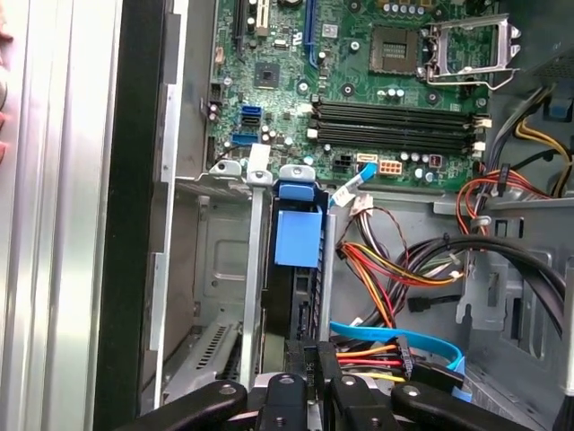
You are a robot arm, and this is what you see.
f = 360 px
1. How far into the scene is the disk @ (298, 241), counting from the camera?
169 millimetres
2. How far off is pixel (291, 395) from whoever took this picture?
100 millimetres
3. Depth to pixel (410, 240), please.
321 millimetres
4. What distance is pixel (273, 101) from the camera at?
307 millimetres
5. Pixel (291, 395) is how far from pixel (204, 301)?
234 millimetres
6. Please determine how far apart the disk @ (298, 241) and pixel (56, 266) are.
271 millimetres
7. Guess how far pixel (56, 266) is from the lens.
326 millimetres
